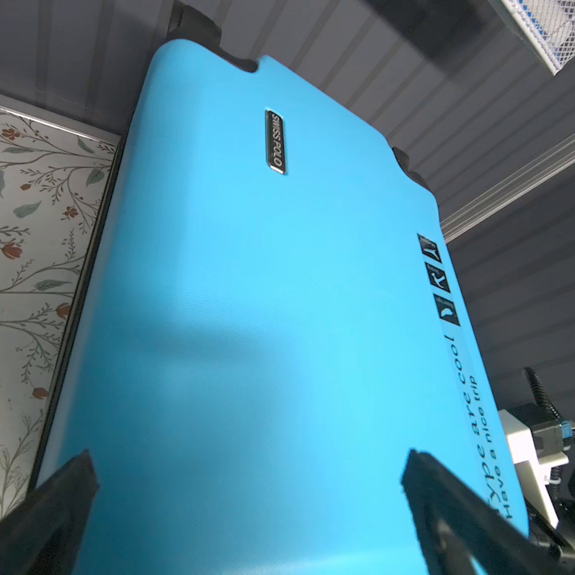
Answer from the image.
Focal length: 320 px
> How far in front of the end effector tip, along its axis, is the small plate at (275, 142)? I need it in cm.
18.8cm
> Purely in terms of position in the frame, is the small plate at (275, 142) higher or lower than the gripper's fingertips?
higher
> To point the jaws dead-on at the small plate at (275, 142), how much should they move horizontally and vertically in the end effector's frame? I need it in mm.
right: 22mm, up: 71mm
